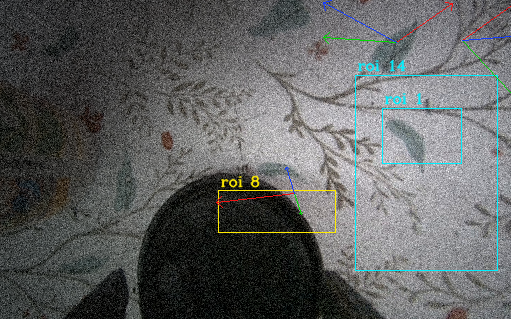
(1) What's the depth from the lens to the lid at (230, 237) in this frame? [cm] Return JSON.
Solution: {"answer_cm": 10.1}
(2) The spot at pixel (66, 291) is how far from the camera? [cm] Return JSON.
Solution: {"answer_cm": 11.5}
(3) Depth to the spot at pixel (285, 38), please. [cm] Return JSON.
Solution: {"answer_cm": 13.0}
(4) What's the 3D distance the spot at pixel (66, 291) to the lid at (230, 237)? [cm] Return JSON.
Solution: {"answer_cm": 9.9}
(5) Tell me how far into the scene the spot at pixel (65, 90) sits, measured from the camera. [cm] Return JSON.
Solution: {"answer_cm": 12.3}
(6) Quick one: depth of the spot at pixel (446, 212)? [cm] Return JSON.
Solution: {"answer_cm": 12.6}
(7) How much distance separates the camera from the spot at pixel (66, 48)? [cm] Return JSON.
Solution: {"answer_cm": 12.6}
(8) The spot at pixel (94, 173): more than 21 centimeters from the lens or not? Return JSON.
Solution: {"answer": false}
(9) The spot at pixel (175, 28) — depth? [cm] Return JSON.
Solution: {"answer_cm": 12.9}
